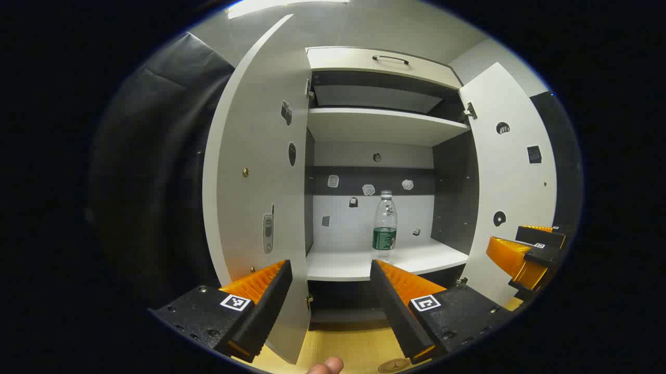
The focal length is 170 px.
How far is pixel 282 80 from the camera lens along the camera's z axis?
16.6 cm

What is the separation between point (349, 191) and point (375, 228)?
0.23 metres

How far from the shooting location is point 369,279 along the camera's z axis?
1.113ft

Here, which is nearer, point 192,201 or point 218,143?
point 218,143

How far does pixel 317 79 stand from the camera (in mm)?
390

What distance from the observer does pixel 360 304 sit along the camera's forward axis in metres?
0.42

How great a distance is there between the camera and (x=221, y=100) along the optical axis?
0.08 m

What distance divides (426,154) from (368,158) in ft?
0.84

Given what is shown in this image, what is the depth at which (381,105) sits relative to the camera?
0.56 m

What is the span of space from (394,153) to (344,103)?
0.962ft

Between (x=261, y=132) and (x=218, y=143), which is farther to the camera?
(x=261, y=132)

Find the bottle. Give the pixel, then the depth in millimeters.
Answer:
(385, 224), 381 millimeters

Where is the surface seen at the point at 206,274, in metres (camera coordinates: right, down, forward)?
(-0.543, 0.415, 0.475)

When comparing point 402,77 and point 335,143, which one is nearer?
point 402,77

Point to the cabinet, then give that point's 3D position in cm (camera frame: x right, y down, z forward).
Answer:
[382, 156], at (19.1, -14.3, 59.7)

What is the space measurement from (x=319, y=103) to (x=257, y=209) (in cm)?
57.9

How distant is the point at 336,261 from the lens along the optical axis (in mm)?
441

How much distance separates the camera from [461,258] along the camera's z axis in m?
0.34

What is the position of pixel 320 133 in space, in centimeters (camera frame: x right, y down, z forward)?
(-3.7, -20.5, 50.7)

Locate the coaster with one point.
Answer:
(394, 366)
